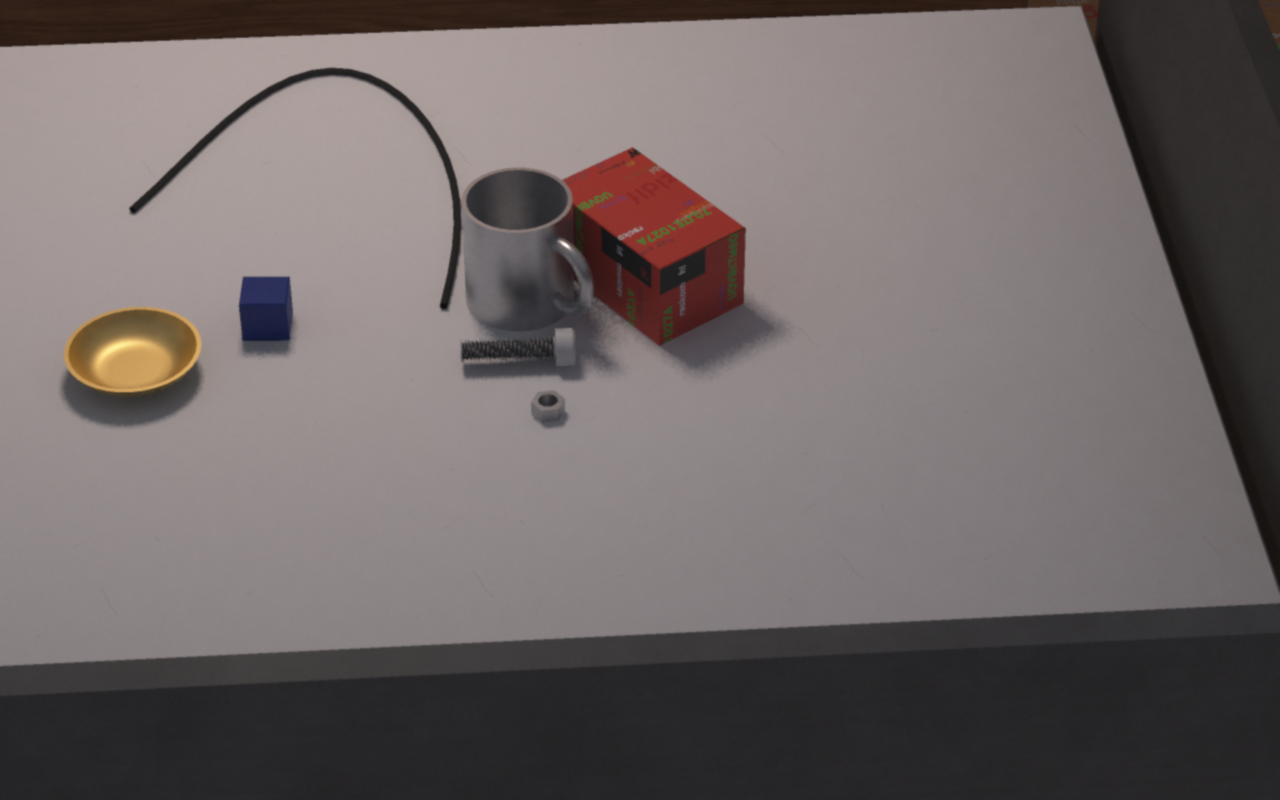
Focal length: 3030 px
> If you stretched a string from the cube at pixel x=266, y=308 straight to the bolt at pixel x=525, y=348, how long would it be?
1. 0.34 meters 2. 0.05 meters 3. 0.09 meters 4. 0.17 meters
4.
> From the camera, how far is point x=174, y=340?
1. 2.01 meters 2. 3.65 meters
1.
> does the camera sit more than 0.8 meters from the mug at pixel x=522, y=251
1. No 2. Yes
2.
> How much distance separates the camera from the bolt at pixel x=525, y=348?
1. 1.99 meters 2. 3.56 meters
1.
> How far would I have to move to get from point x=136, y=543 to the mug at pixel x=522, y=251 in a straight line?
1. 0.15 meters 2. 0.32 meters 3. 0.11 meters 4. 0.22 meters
2.
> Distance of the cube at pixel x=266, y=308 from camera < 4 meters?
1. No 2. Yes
2.
